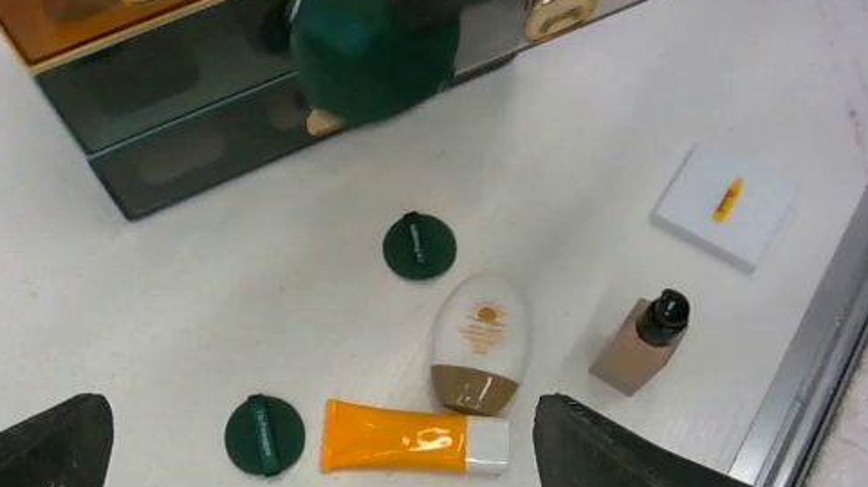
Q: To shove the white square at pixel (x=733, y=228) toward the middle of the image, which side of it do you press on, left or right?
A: Right
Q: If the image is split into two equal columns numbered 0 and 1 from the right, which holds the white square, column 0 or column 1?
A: Column 0
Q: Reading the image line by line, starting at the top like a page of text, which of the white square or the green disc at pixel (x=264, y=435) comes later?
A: The green disc
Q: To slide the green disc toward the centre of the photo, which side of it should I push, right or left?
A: Left
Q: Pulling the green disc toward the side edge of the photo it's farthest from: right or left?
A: Right
